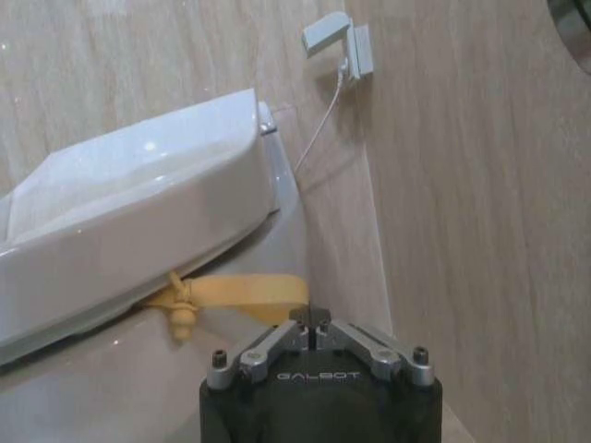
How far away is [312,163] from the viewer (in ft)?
2.81

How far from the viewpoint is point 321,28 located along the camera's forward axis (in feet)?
2.33

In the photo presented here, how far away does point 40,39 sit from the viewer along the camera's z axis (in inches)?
31.18

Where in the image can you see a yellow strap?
(242, 289)

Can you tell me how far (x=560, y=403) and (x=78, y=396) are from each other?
0.48 m

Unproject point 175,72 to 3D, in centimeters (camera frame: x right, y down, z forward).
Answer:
(-33.6, -31.8, 82.5)

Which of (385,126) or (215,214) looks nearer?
(215,214)

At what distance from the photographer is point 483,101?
379mm

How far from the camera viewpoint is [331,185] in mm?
858

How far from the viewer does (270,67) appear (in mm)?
843

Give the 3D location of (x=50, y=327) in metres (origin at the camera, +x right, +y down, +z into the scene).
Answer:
(-0.153, 0.047, 0.183)

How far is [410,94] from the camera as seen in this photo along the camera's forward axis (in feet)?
1.84

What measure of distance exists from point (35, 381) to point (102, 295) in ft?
0.18

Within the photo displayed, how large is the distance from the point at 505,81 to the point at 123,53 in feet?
2.91

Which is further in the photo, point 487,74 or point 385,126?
point 385,126

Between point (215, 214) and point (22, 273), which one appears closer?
point (22, 273)

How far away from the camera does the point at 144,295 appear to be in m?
0.22

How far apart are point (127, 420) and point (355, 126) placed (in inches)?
30.42
